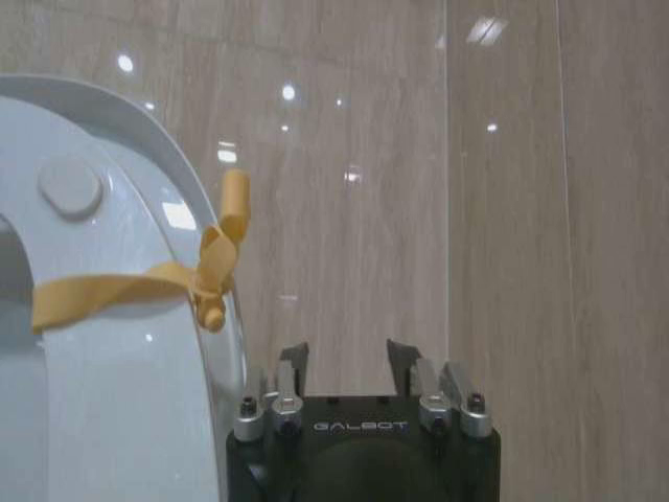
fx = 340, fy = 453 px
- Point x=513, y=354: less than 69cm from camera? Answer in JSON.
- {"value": true}
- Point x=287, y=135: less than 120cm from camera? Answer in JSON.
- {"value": true}
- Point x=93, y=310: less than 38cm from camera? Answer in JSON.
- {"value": true}
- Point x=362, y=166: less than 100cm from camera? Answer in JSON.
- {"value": true}
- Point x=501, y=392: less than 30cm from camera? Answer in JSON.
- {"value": false}
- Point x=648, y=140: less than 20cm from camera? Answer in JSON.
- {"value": false}
